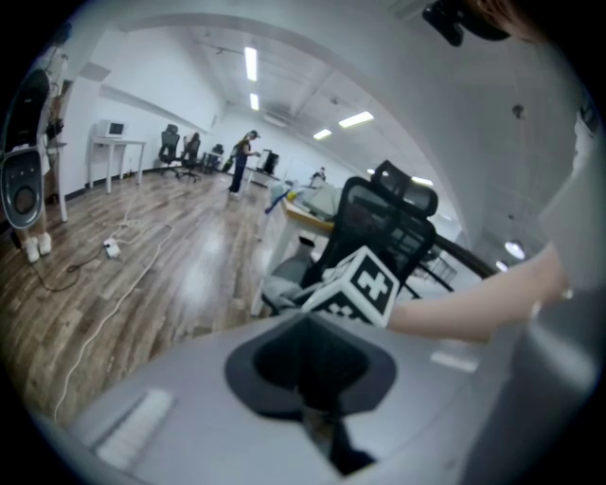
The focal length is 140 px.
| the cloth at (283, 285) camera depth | 1 foot |
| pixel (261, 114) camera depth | 14 feet |
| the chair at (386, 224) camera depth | 2 feet |
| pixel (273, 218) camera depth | 9 feet |
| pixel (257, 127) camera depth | 15 feet |
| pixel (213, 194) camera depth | 9 feet |
